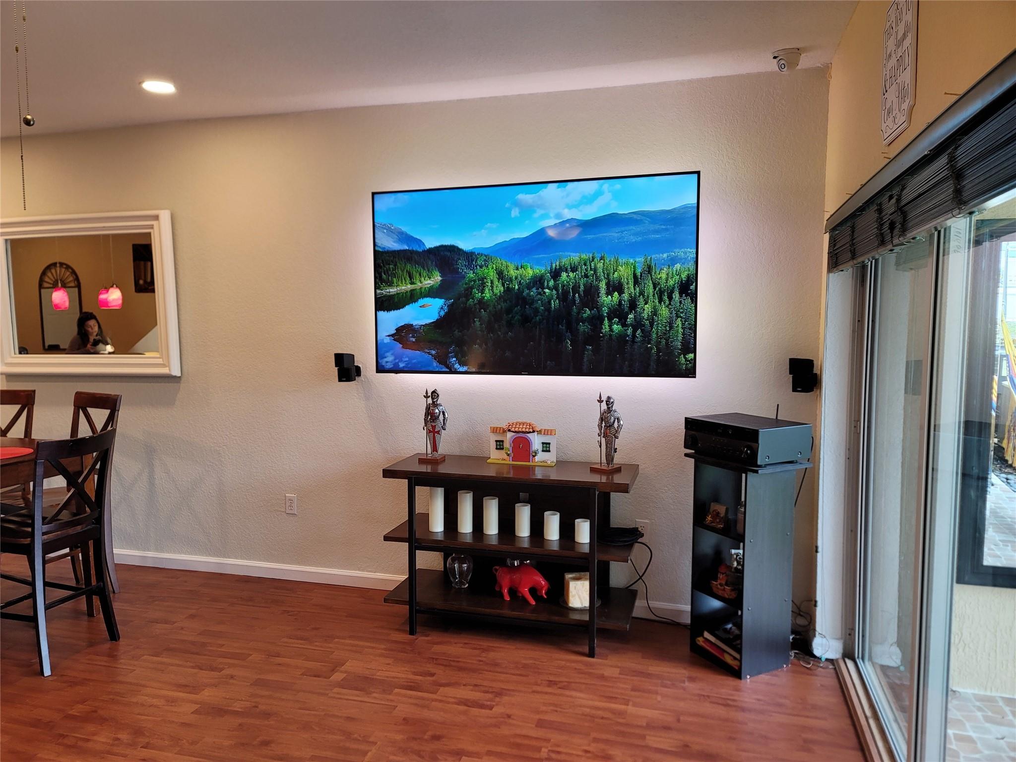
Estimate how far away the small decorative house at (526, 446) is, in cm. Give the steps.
Edge pixels: (489, 442), (555, 444)
Physical size ≈ 32.7 cm
Apparent size = sqrt((555 - 489)^2 + (444 - 442)^2) = 66 px
Focal length ≈ 730 px
Distance = focal length * physical size / apparent size = 730 * 32.7 / 66 = 361.7 cm
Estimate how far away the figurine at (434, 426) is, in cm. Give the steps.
Edge pixels: (435, 389), (435, 456)
Physical size ≈ 34.0 cm
Apparent size = 456 - 389 = 67 px
Distance = focal length * physical size / apparent size = 730 * 34.0 / 67 = 370.4 cm
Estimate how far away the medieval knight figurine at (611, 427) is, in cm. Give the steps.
Edge pixels: (609, 395), (609, 468)
Physical size ≈ 34.7 cm
Apparent size = 468 - 395 = 73 px
Distance = focal length * physical size / apparent size = 730 * 34.7 / 73 = 347.0 cm
